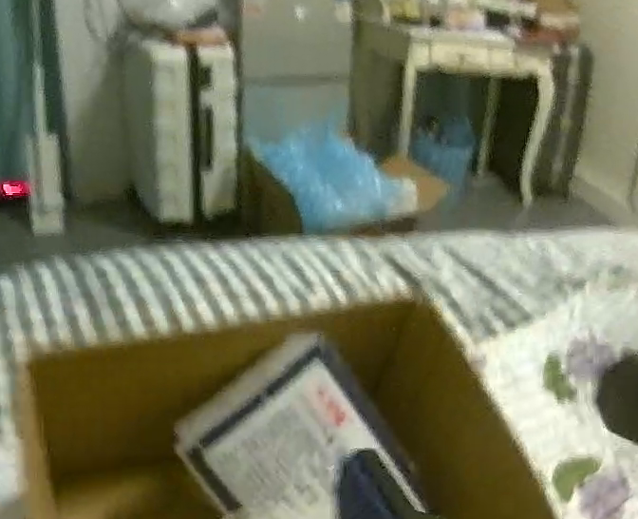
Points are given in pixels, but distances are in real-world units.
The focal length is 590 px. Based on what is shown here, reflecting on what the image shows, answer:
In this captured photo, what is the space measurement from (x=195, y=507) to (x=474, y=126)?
8.207ft

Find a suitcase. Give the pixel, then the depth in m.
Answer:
(181, 130), 1.702 m

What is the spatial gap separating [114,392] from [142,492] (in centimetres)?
7.7

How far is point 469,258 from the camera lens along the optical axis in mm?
602

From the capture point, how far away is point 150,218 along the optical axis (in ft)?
6.55

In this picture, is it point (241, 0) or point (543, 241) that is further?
point (241, 0)

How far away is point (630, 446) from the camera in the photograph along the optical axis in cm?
38.5

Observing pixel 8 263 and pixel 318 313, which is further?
pixel 8 263

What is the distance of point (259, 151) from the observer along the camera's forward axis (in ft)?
5.56

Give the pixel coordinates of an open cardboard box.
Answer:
(495, 434)

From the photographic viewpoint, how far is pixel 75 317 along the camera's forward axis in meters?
0.43

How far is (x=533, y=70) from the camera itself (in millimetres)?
2142

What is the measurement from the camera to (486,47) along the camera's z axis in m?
2.01

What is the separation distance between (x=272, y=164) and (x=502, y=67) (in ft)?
3.48

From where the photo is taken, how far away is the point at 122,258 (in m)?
0.50

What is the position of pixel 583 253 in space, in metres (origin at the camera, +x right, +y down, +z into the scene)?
(0.310, -0.012, 0.630)

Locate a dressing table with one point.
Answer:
[466,45]

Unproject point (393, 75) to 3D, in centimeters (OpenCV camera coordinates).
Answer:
(29.5, -65.3, 204.4)

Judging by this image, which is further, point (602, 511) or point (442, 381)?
point (602, 511)

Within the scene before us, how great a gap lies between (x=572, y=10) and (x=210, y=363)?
2463 mm
